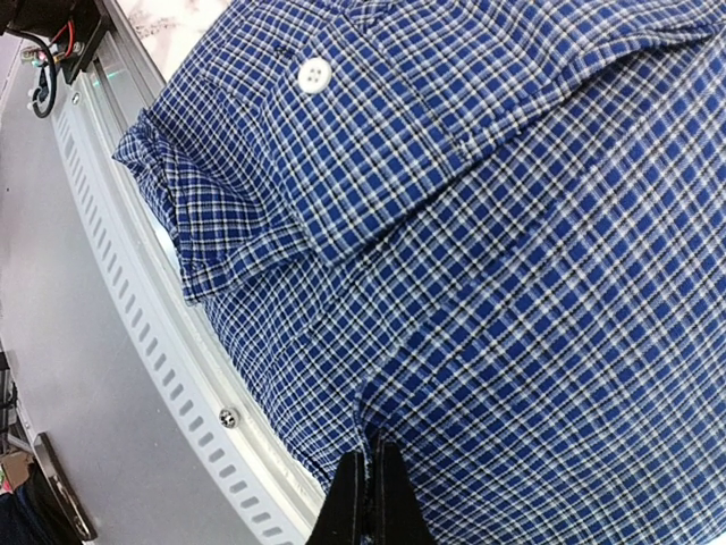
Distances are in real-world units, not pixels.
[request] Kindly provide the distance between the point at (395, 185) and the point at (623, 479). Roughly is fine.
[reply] Approx. 13 cm.
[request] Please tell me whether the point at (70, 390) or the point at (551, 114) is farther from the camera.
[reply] The point at (70, 390).
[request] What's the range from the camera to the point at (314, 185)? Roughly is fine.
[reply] Approx. 12 cm.
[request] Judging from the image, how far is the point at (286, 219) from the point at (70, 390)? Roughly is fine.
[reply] Approx. 31 cm.
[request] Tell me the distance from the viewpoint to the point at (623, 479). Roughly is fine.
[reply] Approx. 10 cm.
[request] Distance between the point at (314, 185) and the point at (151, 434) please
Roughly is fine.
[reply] Approx. 21 cm.
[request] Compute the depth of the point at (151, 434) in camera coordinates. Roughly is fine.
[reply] Approx. 22 cm.
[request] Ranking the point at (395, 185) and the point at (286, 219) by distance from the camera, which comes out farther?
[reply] The point at (286, 219).
